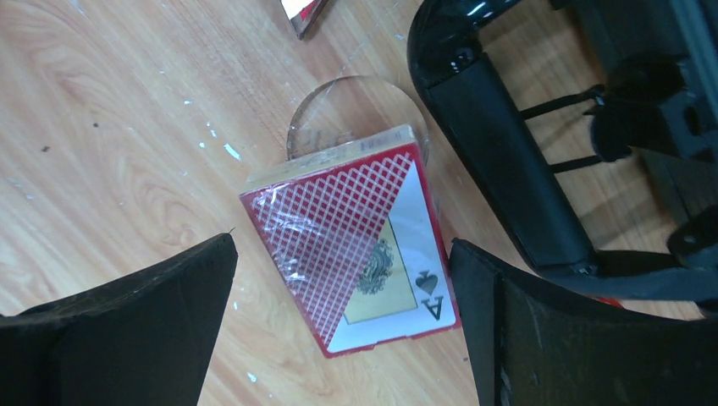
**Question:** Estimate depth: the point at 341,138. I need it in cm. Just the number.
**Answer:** 14.6

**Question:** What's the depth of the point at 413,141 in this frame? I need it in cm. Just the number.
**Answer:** 11.9

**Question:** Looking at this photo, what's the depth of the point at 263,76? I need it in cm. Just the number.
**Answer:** 14.5

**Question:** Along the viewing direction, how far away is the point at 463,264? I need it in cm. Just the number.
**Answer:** 12.9

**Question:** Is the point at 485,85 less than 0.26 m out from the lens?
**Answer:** Yes.

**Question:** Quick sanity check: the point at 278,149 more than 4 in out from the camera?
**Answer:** Yes.

